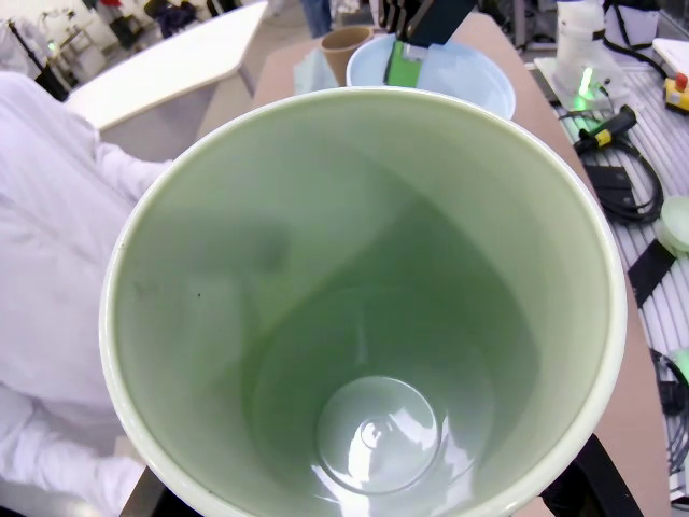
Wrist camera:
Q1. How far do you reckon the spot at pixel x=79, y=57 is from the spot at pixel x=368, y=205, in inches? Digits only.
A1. 224.4

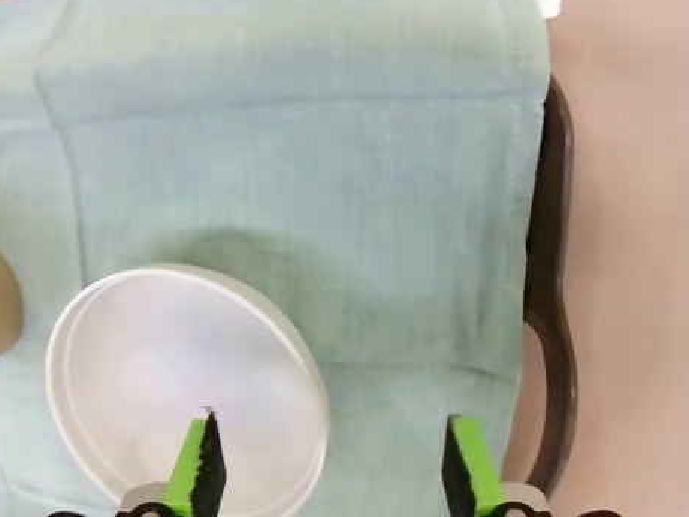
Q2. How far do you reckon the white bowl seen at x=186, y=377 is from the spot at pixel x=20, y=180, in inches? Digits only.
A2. 5.0

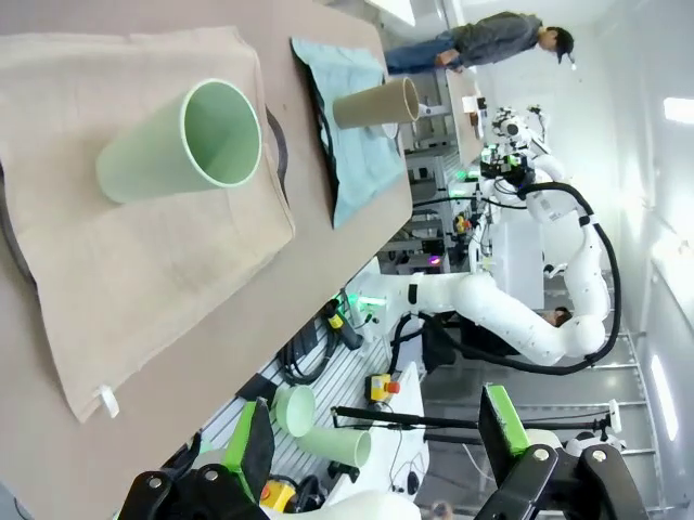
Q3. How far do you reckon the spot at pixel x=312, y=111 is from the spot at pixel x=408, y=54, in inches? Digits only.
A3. 85.9

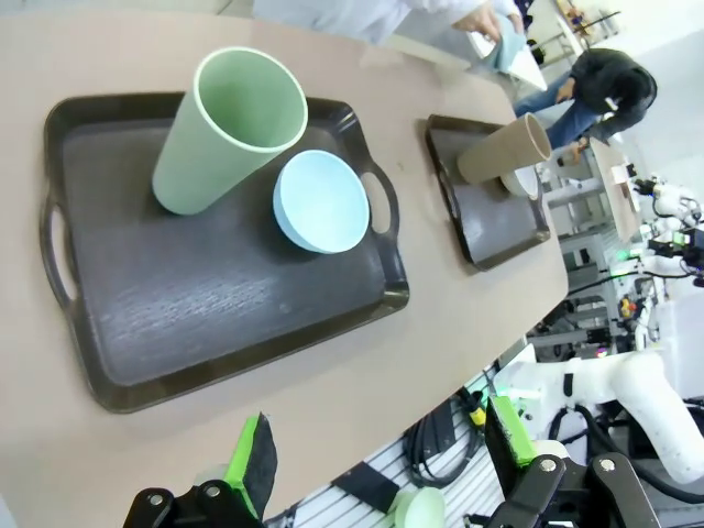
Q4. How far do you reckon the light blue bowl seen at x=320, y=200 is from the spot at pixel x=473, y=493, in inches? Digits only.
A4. 30.0

